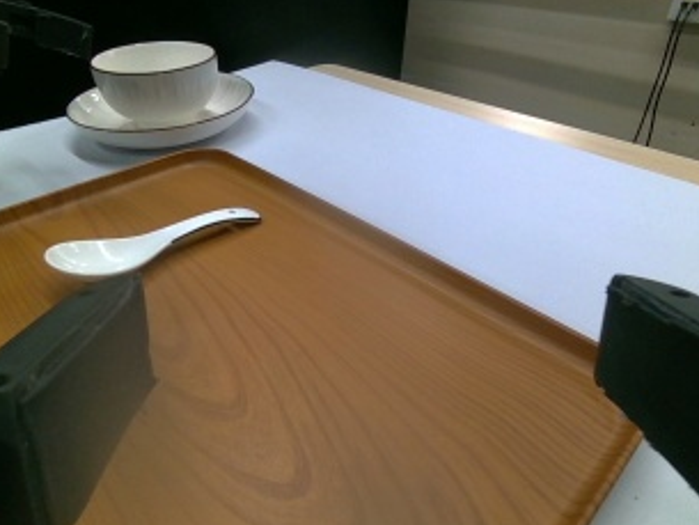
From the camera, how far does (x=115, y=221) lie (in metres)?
0.34

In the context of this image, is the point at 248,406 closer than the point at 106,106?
Yes

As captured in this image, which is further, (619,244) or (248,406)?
(619,244)

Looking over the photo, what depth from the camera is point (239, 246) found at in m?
0.32

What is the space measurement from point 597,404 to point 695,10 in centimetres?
129.5

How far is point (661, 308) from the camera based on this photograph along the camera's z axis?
0.256 ft

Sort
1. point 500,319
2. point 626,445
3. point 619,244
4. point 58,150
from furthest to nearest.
point 58,150
point 619,244
point 500,319
point 626,445

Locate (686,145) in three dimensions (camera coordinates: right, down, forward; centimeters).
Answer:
(84.9, -29.6, 128.8)

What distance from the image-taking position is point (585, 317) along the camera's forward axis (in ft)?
0.89

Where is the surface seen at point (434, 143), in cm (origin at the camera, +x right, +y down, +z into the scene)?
(7.6, -10.8, 45.6)

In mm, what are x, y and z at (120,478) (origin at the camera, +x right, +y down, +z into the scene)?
(-89, 84, 189)

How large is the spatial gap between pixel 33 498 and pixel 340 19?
1.23m

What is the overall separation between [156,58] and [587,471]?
1.645ft

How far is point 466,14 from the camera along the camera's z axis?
1488 millimetres

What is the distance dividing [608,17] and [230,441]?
56.68 inches

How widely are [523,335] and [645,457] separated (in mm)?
72

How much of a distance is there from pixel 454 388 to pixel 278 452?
0.08m

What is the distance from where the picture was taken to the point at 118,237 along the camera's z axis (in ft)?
1.07

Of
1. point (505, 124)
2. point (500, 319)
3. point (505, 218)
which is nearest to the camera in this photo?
point (500, 319)

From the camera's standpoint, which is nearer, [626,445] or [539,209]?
[626,445]

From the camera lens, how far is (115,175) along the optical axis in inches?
15.08

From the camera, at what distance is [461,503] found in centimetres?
18.4

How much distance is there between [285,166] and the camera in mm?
422
